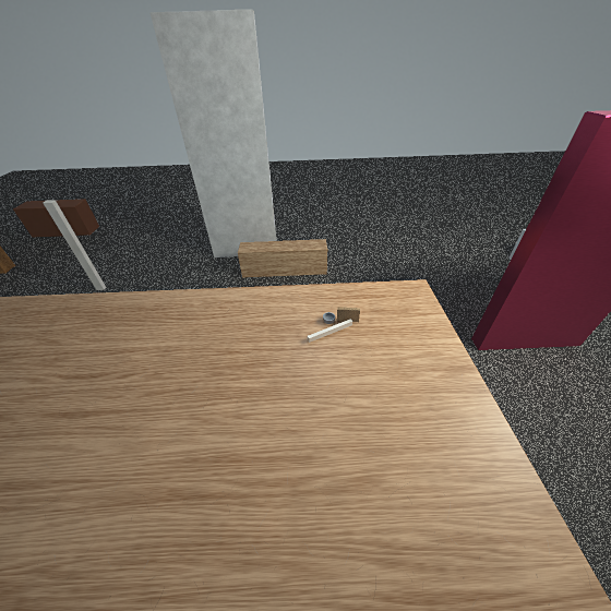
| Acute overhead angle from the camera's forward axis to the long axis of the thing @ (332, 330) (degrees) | 64° |
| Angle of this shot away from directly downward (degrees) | 49° |
